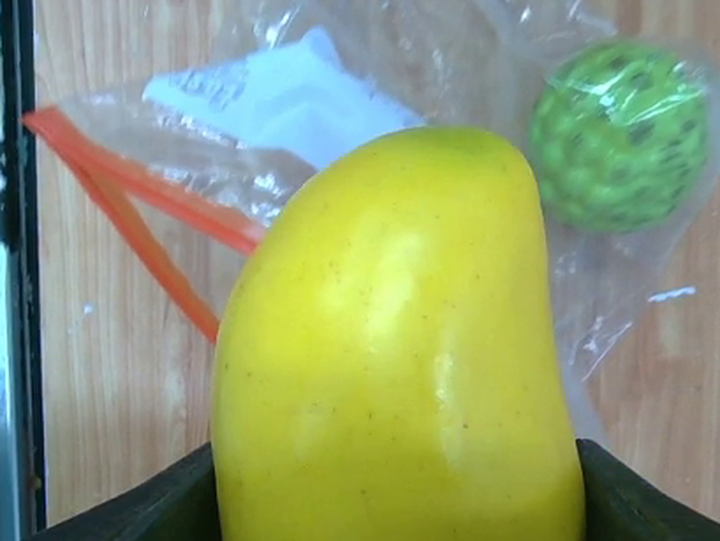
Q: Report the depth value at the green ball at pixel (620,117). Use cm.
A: 25.7 cm.
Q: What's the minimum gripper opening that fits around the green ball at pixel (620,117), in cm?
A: 6.8 cm.
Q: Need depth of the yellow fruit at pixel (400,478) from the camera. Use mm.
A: 99 mm.
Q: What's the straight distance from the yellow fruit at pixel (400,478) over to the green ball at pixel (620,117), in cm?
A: 20.7 cm.
